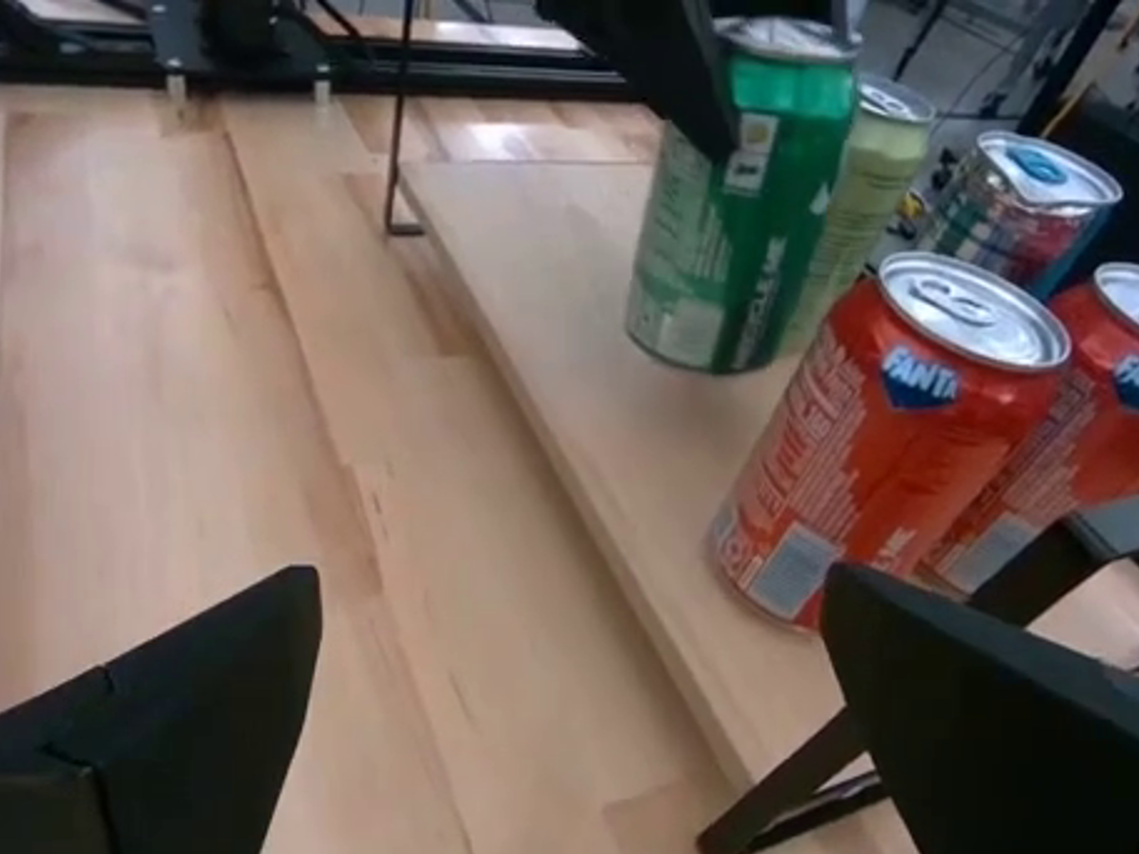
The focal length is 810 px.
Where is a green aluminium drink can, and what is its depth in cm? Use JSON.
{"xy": [730, 228], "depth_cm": 27.9}
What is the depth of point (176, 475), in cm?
34.4
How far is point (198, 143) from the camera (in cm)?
55.4
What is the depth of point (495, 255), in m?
0.433
